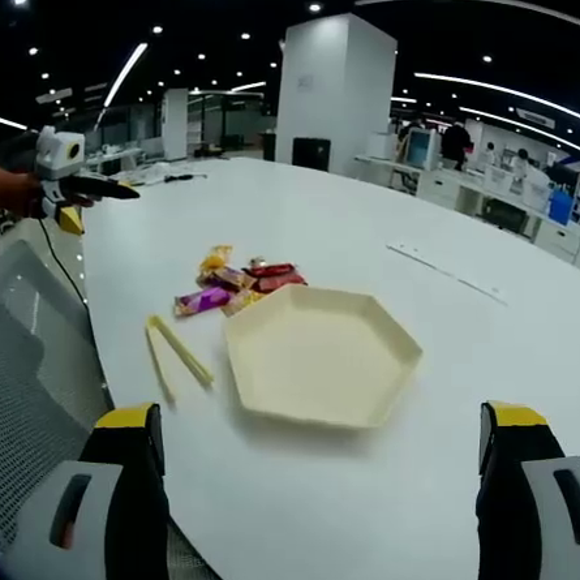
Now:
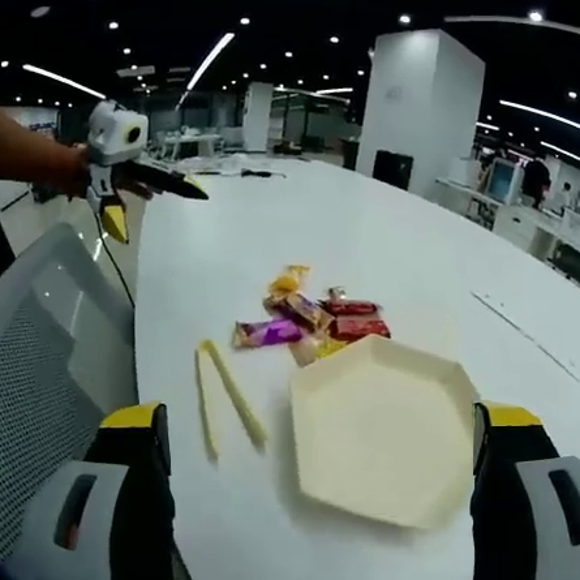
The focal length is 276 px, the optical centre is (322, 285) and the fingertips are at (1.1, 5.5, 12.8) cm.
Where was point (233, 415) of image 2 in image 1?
[184, 370]
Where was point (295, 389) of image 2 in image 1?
[228, 336]
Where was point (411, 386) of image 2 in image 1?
[331, 322]
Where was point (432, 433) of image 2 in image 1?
[356, 355]
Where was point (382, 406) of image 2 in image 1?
[307, 340]
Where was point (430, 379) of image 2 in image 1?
[349, 314]
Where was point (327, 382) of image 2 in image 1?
[255, 328]
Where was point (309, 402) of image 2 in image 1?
[241, 344]
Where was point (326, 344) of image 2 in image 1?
[249, 297]
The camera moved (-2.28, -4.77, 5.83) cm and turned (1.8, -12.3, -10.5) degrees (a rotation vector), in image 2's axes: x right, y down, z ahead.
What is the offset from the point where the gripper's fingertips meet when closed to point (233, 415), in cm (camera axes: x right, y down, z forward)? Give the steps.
Same point in image 1: (184, 370)
Lens distortion: too large to triangulate
Depth by eye ≈ 23.3 cm
Right of the camera ≈ -8.5 cm
Down from the camera ≈ 12.4 cm
Offset = (right, down, depth) − fingertips = (-8.5, 12.4, 23.3) − (1.1, 5.5, 12.8) = (-9.6, 6.9, 10.5) cm
Would closing now pinch that exact spot? no
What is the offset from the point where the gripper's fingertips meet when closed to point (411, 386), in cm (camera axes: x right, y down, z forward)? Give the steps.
Same point in image 1: (331, 322)
Lens distortion: too large to triangulate
Depth by eye ≈ 28.8 cm
Right of the camera ≈ 10.1 cm
Down from the camera ≈ 11.5 cm
Offset = (right, down, depth) − fingertips = (10.1, 11.5, 28.8) − (1.1, 5.5, 12.8) = (9.0, 6.0, 16.0) cm
Would closing now pinch that exact spot? no
